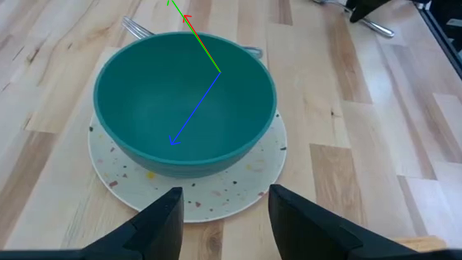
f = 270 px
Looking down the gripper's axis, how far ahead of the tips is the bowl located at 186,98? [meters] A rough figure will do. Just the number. 0.19
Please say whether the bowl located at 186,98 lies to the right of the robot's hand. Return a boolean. False
